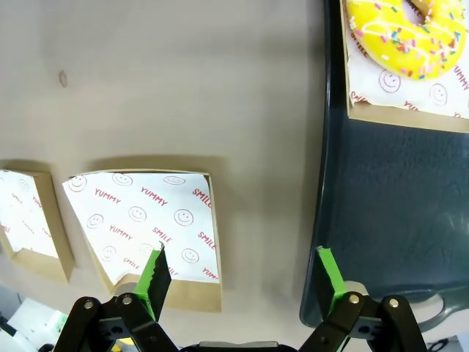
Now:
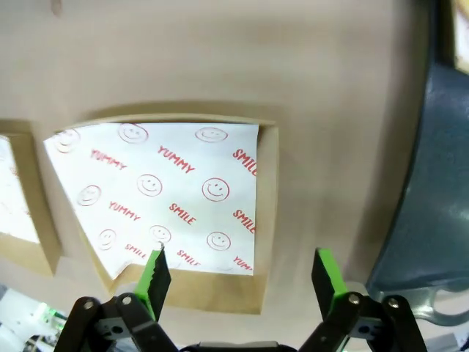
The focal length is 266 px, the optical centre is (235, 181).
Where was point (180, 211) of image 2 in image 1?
[160, 233]
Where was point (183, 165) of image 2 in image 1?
[159, 200]
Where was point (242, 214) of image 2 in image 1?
[204, 235]
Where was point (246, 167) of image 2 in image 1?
[203, 201]
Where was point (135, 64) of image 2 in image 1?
[123, 129]
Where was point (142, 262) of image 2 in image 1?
[137, 272]
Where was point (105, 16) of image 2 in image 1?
[99, 93]
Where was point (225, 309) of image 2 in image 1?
[196, 308]
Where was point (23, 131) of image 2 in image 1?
[44, 171]
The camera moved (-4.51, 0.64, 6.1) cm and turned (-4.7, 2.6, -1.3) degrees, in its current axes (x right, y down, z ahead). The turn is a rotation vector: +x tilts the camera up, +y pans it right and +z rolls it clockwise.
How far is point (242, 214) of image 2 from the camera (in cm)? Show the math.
Match in image 1: (204, 235)
Lens distortion: small
With the camera's turn undone = (204, 235) rotated by (4.7, -2.6, 1.3) degrees = (191, 212)
Shift in x = 191 - 242 = -51 px
Pixels from centre = 191 - 235 = -44 px
Depth = (focal length * move right - pixels from centre * move ahead) / shift = (266 * (-4.51) - (-44) * 6.1) / (-51) = (-1199.66 - (-268.4)) / (-51) = -931.26 / (-51) = 18.3 cm
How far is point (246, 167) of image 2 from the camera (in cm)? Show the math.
Match in image 1: (203, 201)
Lens distortion: small
With the camera's turn undone = (203, 201) rotated by (4.7, -2.6, 1.3) degrees = (191, 178)
Shift in x = 191 - 246 = -55 px
Pixels from centre = 191 - 235 = -44 px
Depth = (focal length * move right - pixels from centre * move ahead) / shift = (266 * (-4.51) - (-44) * 6.1) / (-55) = (-1199.66 - (-268.4)) / (-55) = -931.26 / (-55) = 16.9 cm
